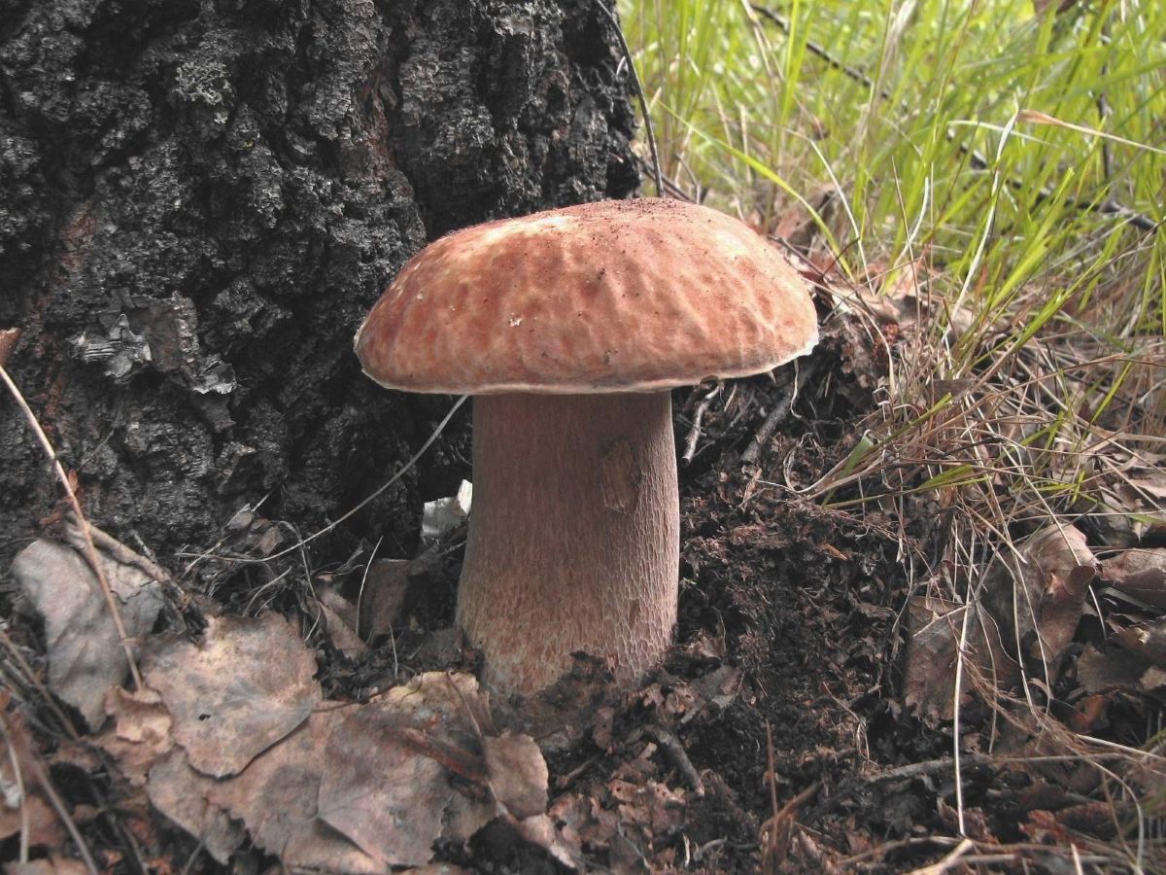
larger camera distance the boletus mushroom at (579, 408) or the mushroom cap at (590, 303) ... the boletus mushroom
width of the mushroom stem at (571, 535) ... 59 mm
the small stick at (776, 415) depth value ... 352 mm
the boletus mushroom at (579, 408) breadth ... 126 mm
the mushroom cap at (590, 303) vs the small stick at (776, 415) bigger ... the mushroom cap
